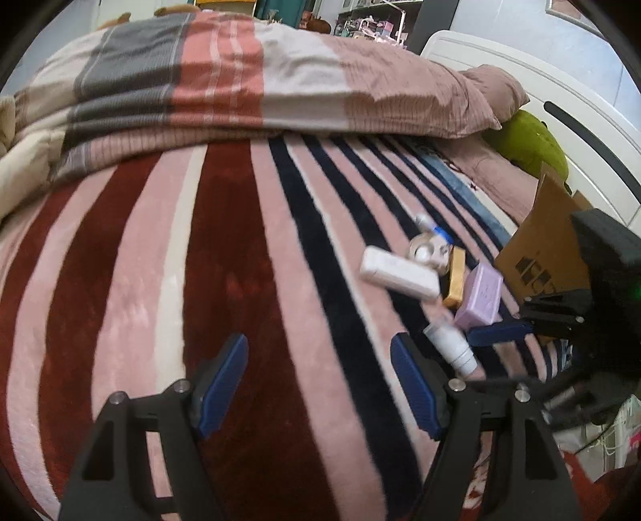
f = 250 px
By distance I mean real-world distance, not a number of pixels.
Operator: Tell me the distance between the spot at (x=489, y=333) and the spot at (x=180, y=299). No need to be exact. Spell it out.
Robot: twenty-six centimetres
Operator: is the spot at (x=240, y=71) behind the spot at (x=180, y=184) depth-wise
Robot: yes
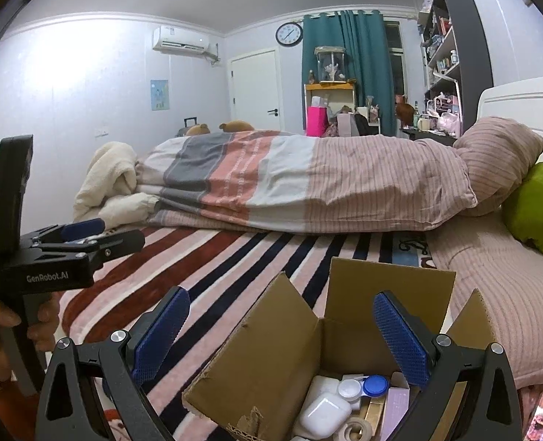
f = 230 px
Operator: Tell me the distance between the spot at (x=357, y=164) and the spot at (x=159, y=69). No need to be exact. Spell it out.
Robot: two hundred eighty-three centimetres
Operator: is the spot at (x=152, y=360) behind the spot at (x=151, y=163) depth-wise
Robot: no
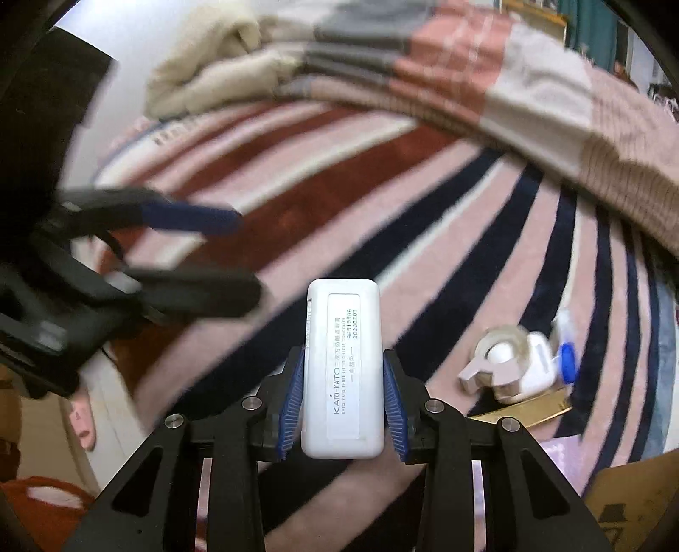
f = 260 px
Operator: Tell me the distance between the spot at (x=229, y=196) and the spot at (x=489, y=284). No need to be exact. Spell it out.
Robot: twenty-six centimetres
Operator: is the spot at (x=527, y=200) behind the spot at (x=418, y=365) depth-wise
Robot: yes
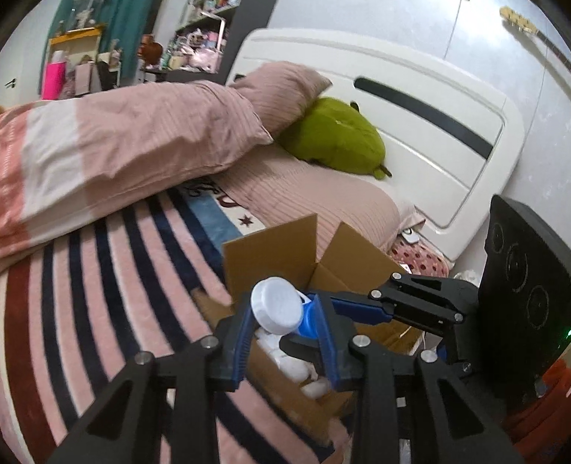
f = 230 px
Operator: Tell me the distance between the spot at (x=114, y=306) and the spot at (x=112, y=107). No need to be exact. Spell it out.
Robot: forty-four centimetres
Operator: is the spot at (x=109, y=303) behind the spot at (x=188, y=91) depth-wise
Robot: no
